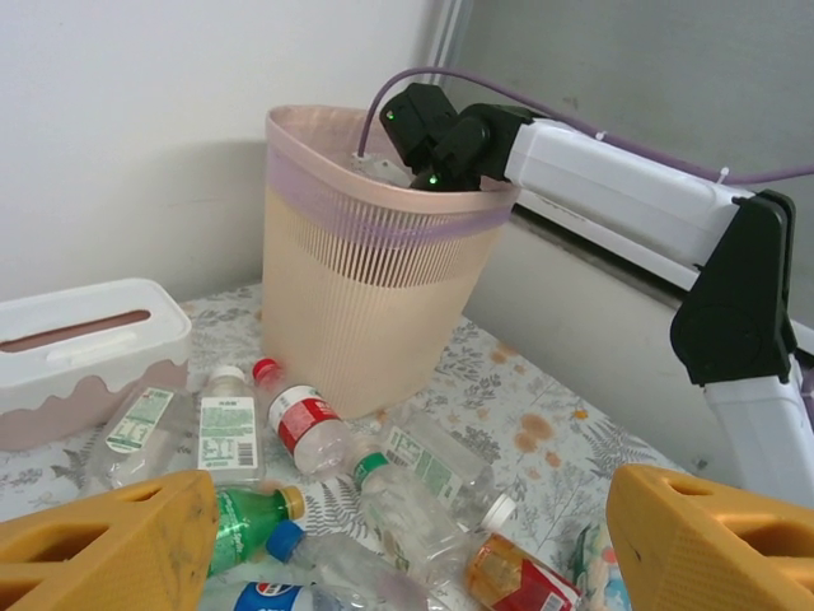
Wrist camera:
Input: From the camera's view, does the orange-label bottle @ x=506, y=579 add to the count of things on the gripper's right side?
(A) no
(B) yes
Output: B
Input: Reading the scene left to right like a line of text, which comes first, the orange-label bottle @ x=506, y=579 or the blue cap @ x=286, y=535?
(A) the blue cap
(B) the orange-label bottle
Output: A
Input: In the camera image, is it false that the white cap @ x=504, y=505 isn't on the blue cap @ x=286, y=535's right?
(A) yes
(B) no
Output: A
